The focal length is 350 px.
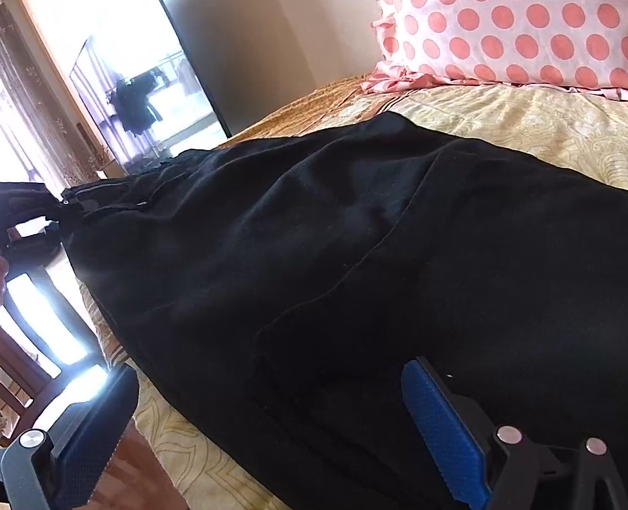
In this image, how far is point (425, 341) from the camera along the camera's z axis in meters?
0.138

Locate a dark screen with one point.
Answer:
(147,69)

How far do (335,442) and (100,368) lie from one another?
2.478ft

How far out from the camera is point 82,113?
2.603m

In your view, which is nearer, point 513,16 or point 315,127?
point 513,16

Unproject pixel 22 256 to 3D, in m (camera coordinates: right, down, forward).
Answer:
(-0.298, -0.001, 0.270)

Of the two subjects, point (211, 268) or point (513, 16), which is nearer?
point (211, 268)

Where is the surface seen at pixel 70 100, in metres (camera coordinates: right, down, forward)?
(-2.241, -1.509, 2.493)

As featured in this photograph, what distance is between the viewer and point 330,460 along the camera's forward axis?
11.1 centimetres

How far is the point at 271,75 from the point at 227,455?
35.17 inches

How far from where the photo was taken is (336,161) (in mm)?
268

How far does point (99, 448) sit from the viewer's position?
71 mm

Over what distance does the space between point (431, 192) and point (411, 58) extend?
0.338 m

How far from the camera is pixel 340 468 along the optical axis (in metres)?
0.107

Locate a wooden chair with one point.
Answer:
(16, 352)

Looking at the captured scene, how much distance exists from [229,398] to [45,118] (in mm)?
3503

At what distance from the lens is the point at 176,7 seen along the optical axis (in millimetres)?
801

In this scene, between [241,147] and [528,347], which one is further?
[241,147]

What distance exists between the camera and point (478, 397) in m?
0.112
